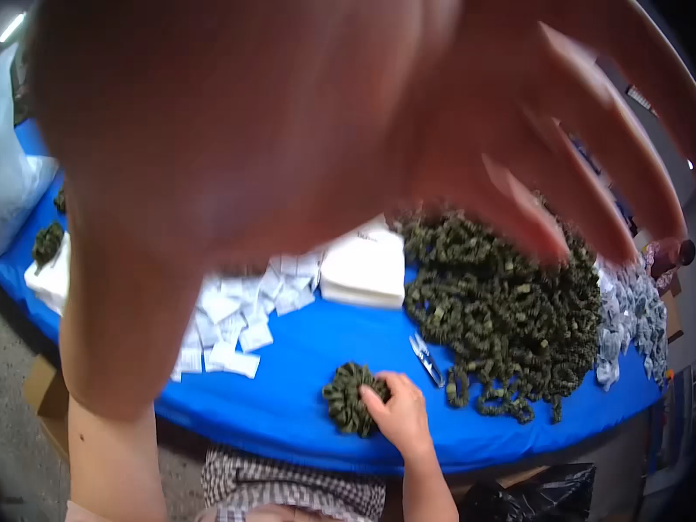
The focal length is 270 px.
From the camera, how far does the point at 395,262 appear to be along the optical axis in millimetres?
469

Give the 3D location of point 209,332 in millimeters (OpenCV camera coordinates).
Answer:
(-198, 104, 341)

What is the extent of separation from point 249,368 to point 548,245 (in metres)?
0.372

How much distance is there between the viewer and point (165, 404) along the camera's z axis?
0.936ft

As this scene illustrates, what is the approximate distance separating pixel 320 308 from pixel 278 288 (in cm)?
7.4

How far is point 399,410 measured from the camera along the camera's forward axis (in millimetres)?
299

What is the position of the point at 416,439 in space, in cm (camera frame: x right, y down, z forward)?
(9.1, 22.6, 27.8)

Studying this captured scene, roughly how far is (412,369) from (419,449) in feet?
0.488

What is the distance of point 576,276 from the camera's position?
41.8 centimetres

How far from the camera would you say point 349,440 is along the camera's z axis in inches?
12.67

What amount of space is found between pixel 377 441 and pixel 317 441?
3.47 inches

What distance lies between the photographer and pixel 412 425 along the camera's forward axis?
0.943ft

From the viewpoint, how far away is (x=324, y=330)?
16.16 inches

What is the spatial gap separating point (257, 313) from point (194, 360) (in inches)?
4.89

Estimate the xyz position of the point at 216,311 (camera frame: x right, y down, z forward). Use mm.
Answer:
(-194, 75, 358)

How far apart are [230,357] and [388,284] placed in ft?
0.910

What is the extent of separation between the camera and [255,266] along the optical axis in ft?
1.262

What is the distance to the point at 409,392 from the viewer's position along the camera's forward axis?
0.315m
